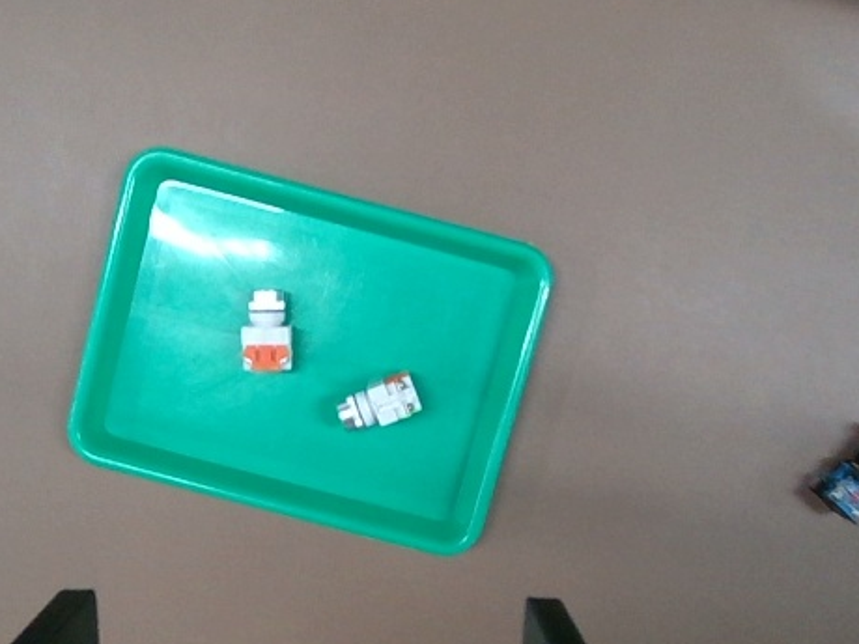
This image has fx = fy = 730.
Prompt: How far past the fingertips, in the pointing direction, is the green tray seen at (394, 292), in cm? Leave out the unit.
Response: 42.4

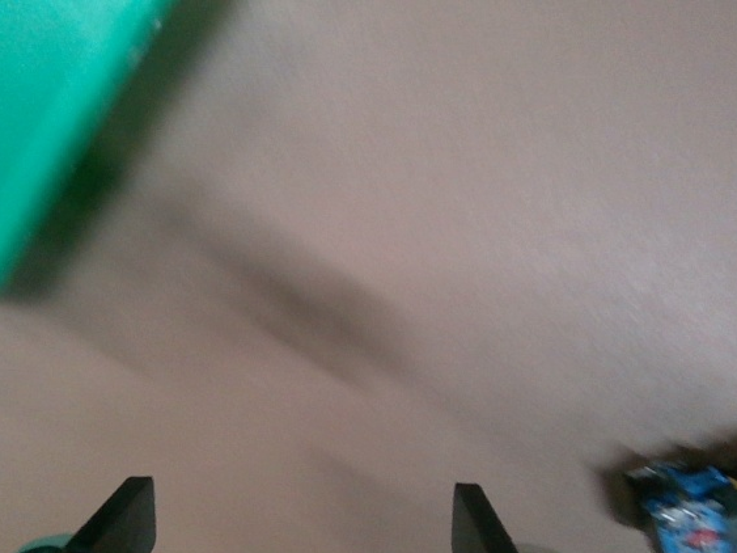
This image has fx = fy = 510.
Prompt: How far past the fingertips, in the pointing direction, is the green tray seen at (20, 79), in cm? Leave out the unit.
Response: 4.8

